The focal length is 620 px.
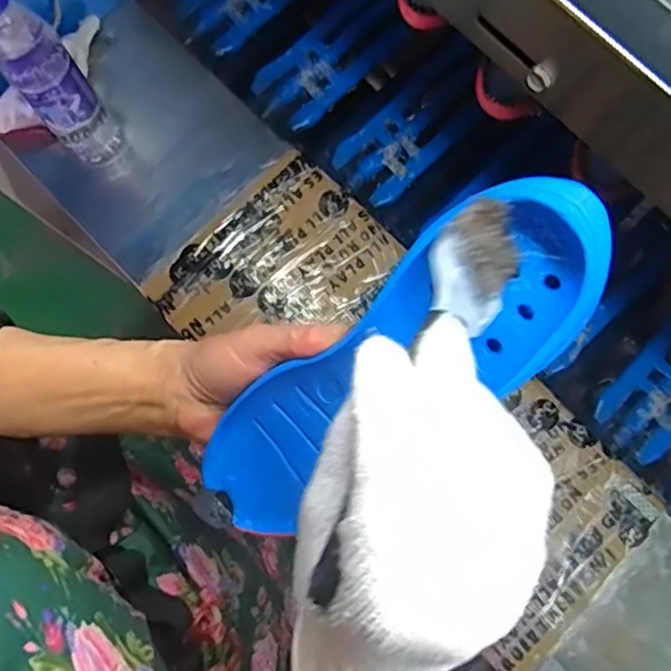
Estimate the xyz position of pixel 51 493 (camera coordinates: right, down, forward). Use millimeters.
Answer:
(-183, 102, 399)

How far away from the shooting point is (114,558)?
37.4 cm

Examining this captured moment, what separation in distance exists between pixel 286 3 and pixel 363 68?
0.14 m

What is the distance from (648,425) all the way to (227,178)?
55.2cm

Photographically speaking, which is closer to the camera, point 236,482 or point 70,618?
point 70,618

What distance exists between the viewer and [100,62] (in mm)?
755

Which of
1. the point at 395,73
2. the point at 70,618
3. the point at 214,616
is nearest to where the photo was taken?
the point at 70,618

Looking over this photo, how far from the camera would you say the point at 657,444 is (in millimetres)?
691

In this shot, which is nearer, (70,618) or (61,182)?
(70,618)

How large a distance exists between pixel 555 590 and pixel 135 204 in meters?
0.69

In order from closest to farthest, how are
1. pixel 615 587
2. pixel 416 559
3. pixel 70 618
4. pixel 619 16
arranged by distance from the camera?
pixel 416 559 < pixel 70 618 < pixel 619 16 < pixel 615 587

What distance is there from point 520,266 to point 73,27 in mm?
662

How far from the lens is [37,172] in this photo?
30.30 inches

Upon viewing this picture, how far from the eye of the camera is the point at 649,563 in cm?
62.6

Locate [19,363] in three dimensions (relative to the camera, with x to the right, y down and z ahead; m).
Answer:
(-0.175, 0.016, 0.345)

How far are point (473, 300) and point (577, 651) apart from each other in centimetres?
52.2

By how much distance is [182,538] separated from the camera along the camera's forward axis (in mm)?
399

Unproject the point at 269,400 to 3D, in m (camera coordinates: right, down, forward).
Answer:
(-0.034, 0.034, 0.322)

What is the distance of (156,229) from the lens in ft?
3.18

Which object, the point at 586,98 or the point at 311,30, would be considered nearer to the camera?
the point at 586,98

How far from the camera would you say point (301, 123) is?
29.50 inches

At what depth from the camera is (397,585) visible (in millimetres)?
186
